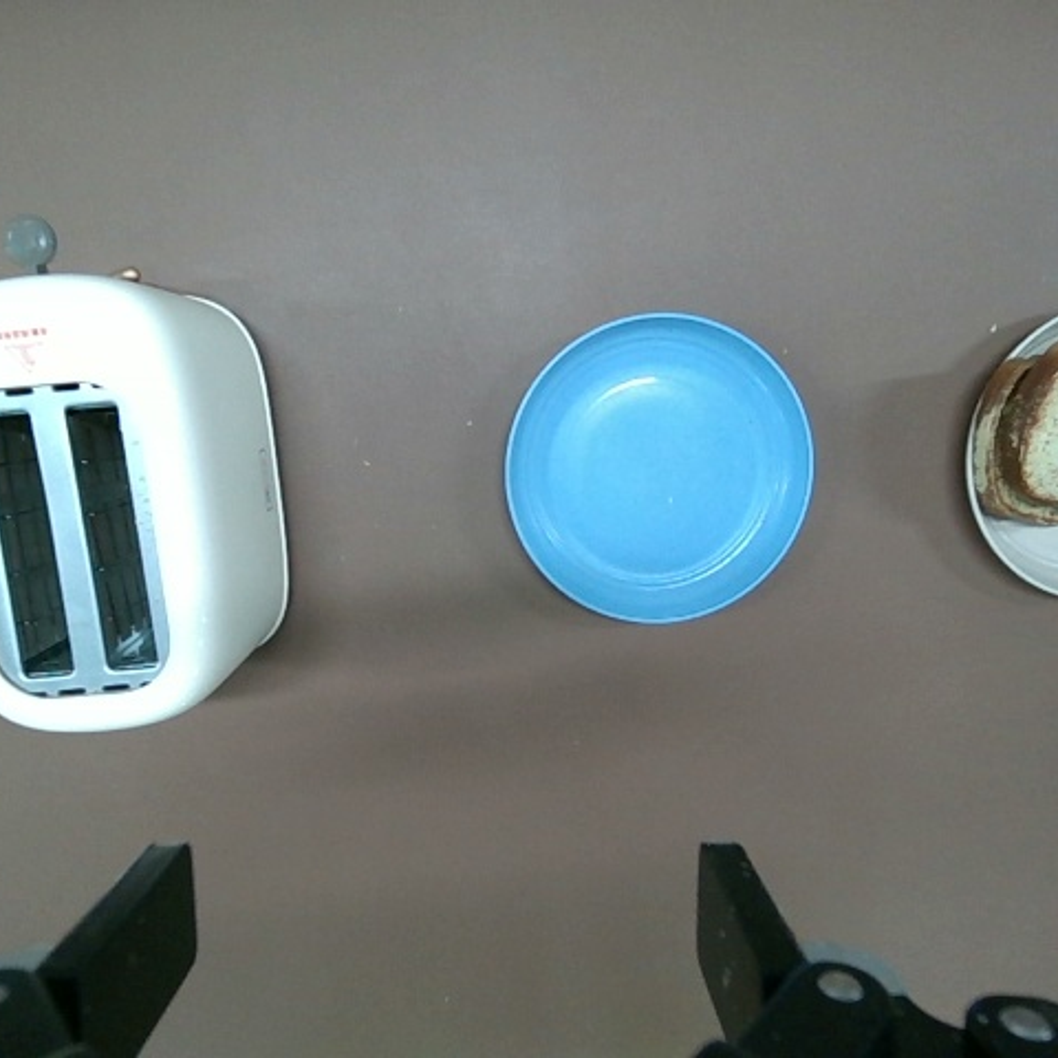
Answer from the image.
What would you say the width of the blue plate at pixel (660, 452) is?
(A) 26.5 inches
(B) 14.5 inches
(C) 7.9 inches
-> C
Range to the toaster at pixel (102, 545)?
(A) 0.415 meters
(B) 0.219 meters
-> A
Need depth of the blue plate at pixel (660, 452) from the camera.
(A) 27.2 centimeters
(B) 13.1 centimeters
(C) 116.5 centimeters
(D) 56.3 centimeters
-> D
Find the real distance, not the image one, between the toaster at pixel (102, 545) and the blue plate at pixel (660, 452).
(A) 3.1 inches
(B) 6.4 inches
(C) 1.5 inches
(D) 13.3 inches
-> D
